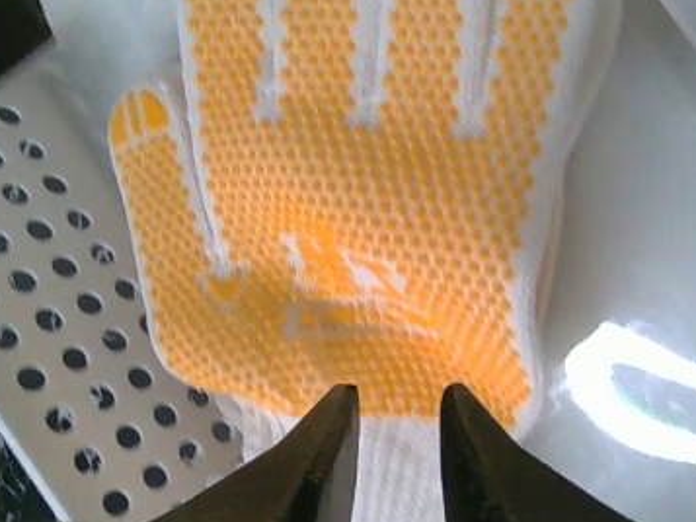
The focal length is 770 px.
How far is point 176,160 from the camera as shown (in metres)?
0.234

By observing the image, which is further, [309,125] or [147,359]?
[147,359]

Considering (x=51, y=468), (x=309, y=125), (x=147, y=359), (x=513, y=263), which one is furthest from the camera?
(x=147, y=359)

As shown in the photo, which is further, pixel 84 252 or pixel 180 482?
pixel 84 252

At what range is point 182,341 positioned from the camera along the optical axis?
0.232m

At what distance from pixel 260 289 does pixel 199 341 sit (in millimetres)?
24

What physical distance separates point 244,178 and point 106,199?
8.5cm

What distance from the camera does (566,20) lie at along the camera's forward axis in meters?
0.168

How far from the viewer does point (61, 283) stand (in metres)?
0.249

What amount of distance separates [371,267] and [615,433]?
0.282ft

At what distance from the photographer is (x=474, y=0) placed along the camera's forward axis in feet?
0.575

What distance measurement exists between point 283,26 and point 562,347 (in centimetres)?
11.6

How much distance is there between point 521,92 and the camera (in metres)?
0.172

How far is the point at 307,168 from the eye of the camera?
0.200 metres

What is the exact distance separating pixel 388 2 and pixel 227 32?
0.164ft

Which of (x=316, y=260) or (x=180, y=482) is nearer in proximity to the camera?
(x=316, y=260)

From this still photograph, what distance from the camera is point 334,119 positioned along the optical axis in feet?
0.641

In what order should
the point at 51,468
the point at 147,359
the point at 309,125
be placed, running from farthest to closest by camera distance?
the point at 147,359 > the point at 51,468 > the point at 309,125

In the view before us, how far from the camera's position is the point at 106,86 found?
0.279 metres

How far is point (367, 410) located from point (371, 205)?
60mm

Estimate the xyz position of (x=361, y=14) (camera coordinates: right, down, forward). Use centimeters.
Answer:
(0.4, -6.0, 19.1)

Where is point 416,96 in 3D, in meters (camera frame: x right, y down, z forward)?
(0.017, -0.040, 0.187)

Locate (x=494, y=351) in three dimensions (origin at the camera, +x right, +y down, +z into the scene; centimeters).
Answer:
(3.6, 2.3, 18.8)
